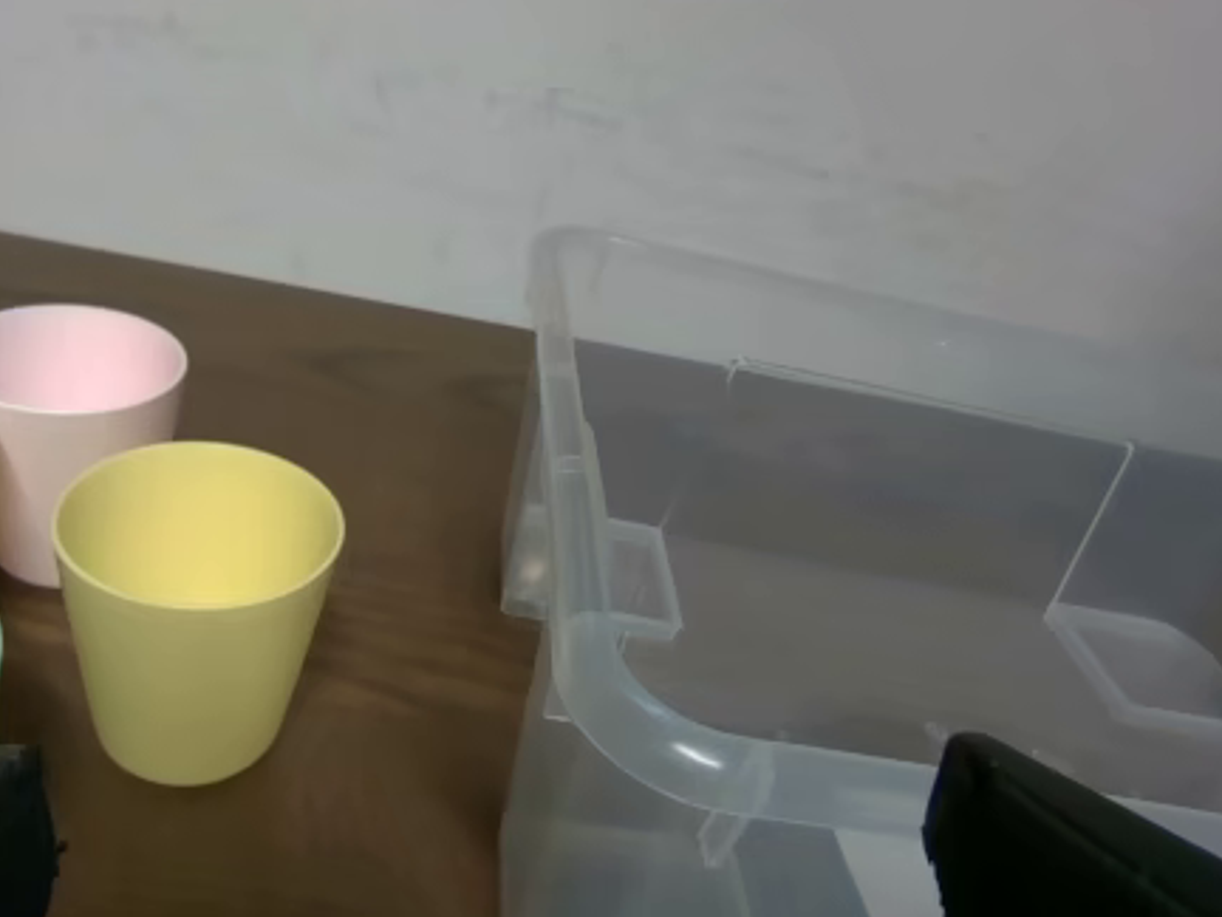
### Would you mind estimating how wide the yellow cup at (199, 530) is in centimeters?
7 cm

